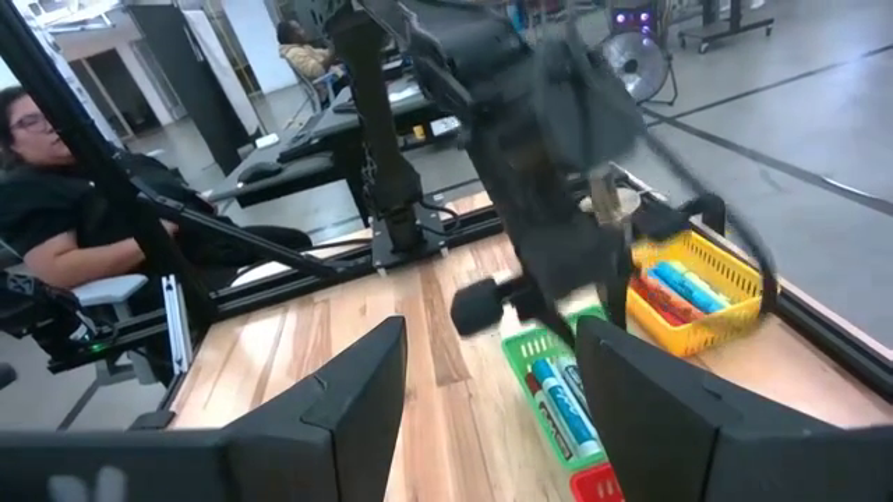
the blue marker at x=581, y=430 L-R distance from jaws - right by 9.9 cm
the blue marker at x=581, y=430 height off gripper centerline, wrist view - down by 21.2 cm
forward distance from the gripper tips along the approach axis to the blue marker at x=581, y=430 - 20.1 cm
